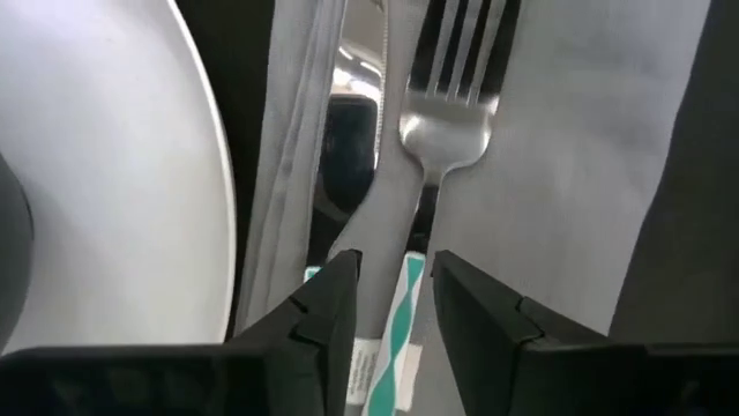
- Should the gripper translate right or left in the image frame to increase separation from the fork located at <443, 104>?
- Left
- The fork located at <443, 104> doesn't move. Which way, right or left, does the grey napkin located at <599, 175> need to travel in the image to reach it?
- Left
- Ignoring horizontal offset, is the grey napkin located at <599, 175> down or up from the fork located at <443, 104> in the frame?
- Down
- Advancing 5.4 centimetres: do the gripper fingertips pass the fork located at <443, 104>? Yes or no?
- Yes
